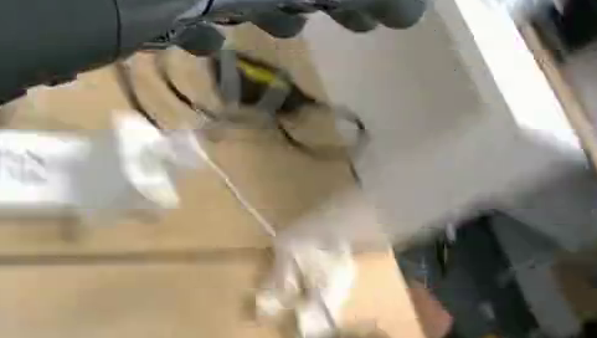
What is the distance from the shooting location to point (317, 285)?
0.49m

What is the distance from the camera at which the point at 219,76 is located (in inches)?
21.74

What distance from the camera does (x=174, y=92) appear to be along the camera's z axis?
1.650 ft

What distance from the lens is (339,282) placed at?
0.51 meters

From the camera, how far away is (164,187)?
346 mm
